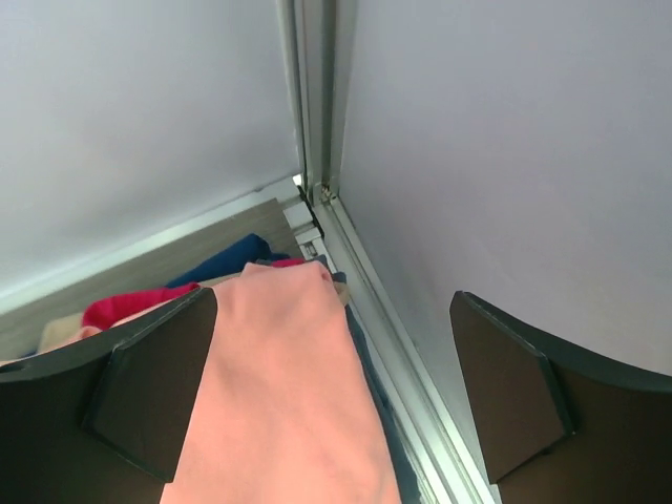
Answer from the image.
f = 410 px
(1) Is the red shirt near (126, 307) positioned to the left or right of the gripper in this frame?
Solution: Left, as far as I can tell.
(2) Forward distance along the gripper's pointing direction, fingertips to the red shirt near (126, 307) (inches)?
Solution: 2.7 inches ahead.
